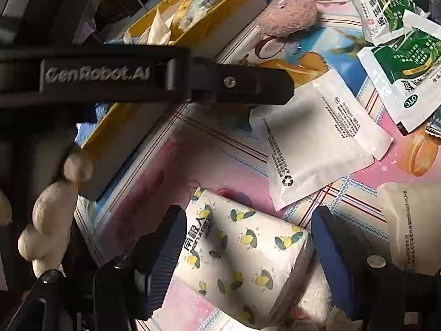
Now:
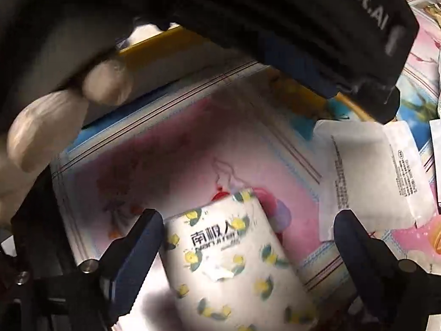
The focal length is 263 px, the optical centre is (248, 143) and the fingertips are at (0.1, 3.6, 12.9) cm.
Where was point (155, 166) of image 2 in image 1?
[148, 207]
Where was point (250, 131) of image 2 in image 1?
[205, 148]
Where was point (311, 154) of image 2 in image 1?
[255, 142]
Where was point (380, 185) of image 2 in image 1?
[318, 139]
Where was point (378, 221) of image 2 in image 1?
[328, 171]
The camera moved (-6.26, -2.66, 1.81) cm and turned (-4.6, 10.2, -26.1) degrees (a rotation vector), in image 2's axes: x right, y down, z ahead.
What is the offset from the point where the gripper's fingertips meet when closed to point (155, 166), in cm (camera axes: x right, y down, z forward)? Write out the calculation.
Match in image 1: (148, 207)
Lens distortion: too large to triangulate
Estimated depth: about 15.9 cm
Right of the camera: about -5.9 cm
Down from the camera: about 1.5 cm
From the fingertips = (right, down, depth) - fingertips = (-5.9, 1.5, 15.9) - (0.1, 3.6, 12.9) = (-6.0, -2.1, 3.0) cm
Between the fingers? no
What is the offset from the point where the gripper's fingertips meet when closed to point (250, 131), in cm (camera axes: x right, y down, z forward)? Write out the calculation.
Match in image 1: (205, 148)
Lens distortion: small
Without the rotation = (205, 148) rotated by (4.6, -10.2, 26.1) degrees = (163, 96)
Disparity in x = 163 - 250 = -87 px
Pixels from centre = 163 - 248 = -85 px
Depth = (focal length * move right - pixels from centre * move ahead) / disparity = (263 * (-6.26) - (-85) * 1.81) / (-87) = (-1646.38 - (-153.85)) / (-87) = -1492.53 / (-87) = 17.2 cm
Right of the camera = (x - centre x) * depth / focal length = (250 - 248) * 17.2 / 263 = 0.1 cm
Down from the camera = (y - centre y) * depth / focal length = (131 - 143) * 17.2 / 263 = -0.8 cm
From the fingertips = (right, down, depth) - fingertips = (0.1, -0.8, 17.2) - (0.1, 3.6, 12.9) = (0.0, -4.4, 4.3) cm
Between the fingers? no
